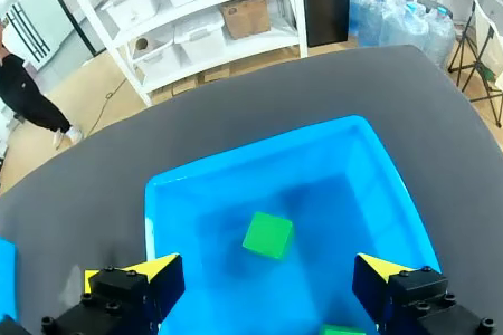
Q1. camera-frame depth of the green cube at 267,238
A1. Approximately 17 centimeters

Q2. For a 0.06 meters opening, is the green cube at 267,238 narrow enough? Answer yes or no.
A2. Yes

